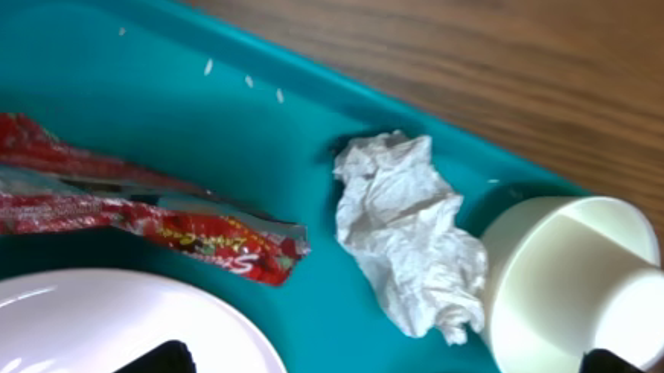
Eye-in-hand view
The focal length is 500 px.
[request] Holding the camera still, in which sideways direction must the plate located at (26,338) be moved to be centred in the image?
Options: right | left
[reply] right
[request] fingertips past the tissue after moving the gripper 20 cm forward?
Options: No | Yes
[reply] Yes
[request] Seen in the photo, is the tissue positioned left or right of the plate located at (26,338)?
Options: right | left
[reply] right
[request] I need the image direction: is the plate located at (26,338) up or down from the tissue in this shot?
Options: down | up
[reply] down
